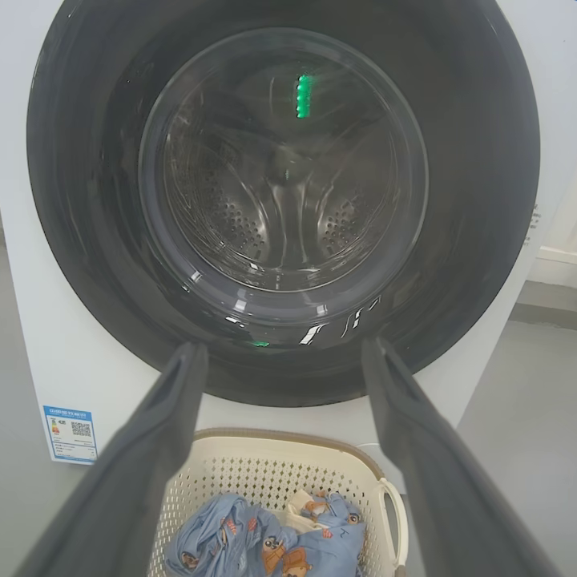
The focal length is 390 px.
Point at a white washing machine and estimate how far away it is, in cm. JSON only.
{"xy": [283, 161], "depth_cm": 44.6}
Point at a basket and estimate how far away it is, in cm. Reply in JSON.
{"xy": [254, 463], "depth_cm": 57.9}
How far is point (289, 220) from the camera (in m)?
0.485
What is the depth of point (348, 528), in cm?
49.5
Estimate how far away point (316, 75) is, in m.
0.374
